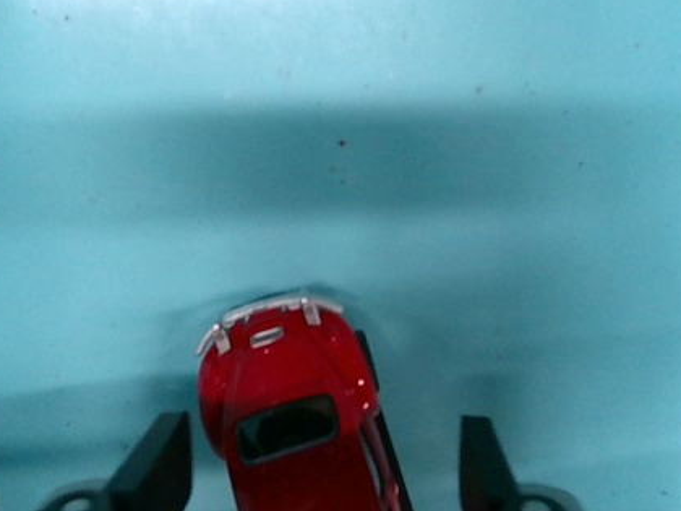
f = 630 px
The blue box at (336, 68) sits 16 centimeters from the camera.
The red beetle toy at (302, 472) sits 15 centimeters from the camera.
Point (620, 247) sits 18 centimeters from the camera.
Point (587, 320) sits 18 centimeters from the camera.
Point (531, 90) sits 16 centimeters from the camera.
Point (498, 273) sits 18 centimeters from the camera.
